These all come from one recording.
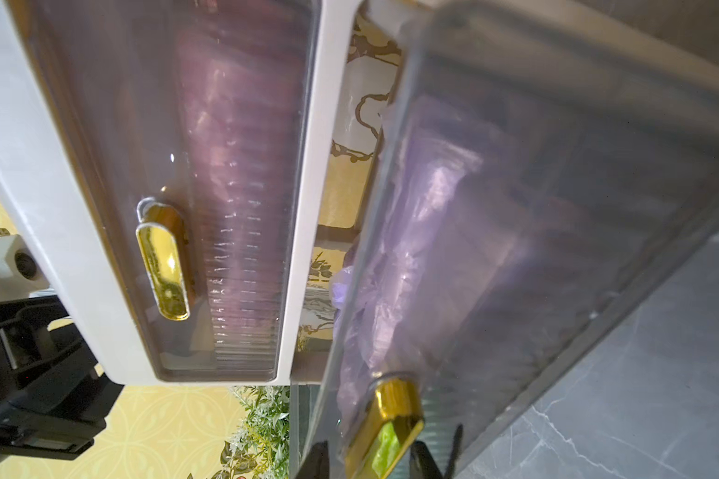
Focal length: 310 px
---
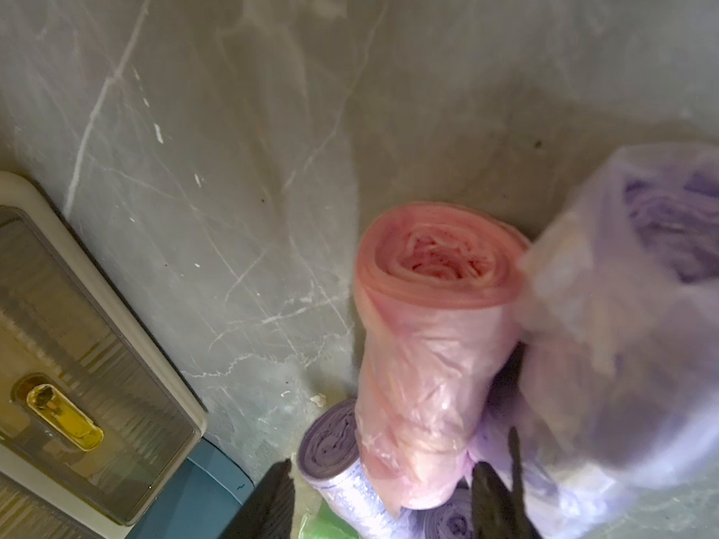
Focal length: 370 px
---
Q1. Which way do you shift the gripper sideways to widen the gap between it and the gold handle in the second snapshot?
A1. right

